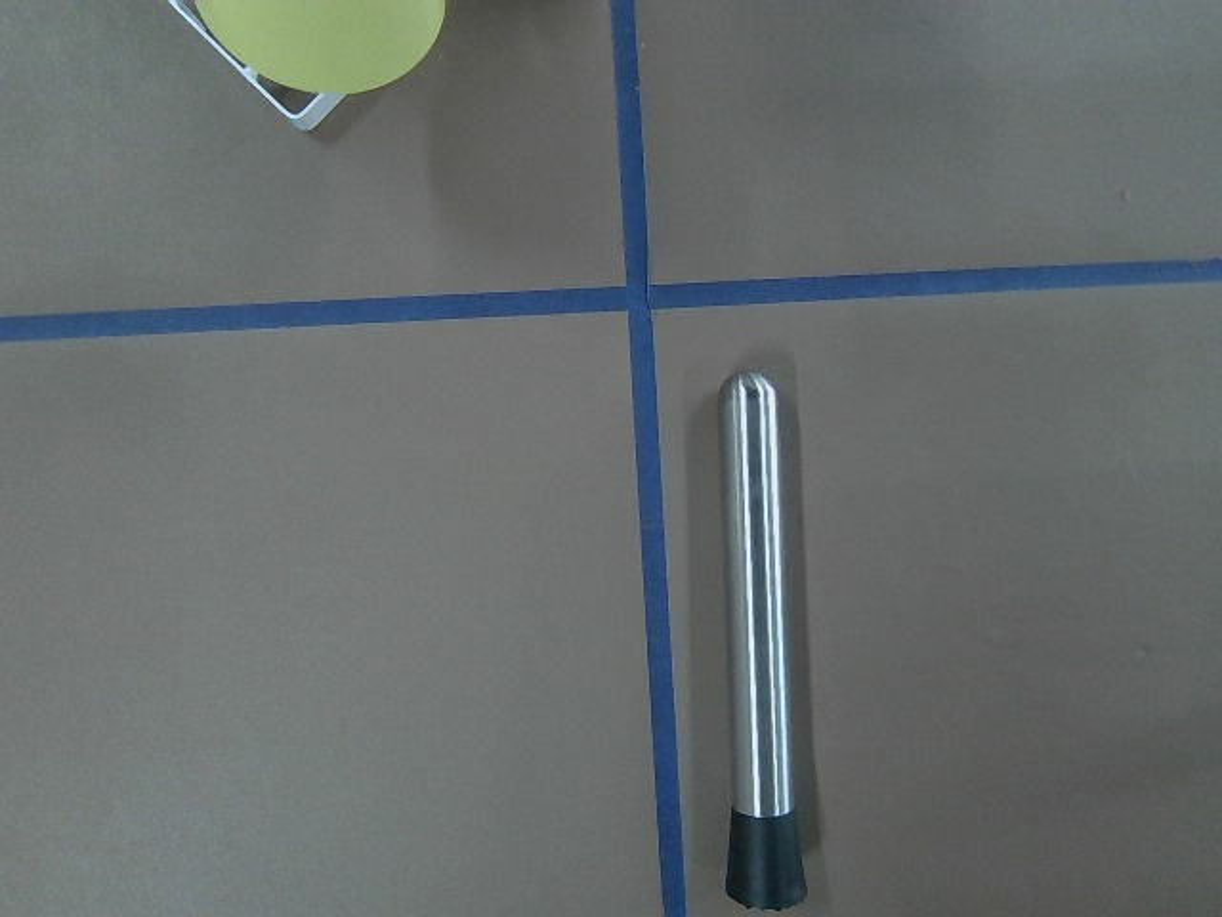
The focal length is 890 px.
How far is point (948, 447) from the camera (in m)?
0.37
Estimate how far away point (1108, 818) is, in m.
0.38
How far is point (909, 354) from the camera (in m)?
0.37
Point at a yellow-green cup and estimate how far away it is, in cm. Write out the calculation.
Location: (316, 46)
Edge pixels: (226, 46), (430, 46)
Apparent span = 430 - 226 = 204 px
Actual span ≈ 6.0 cm
Depth = focal length * actual span / apparent span = 890 * 6.0 / 204 = 26.2 cm
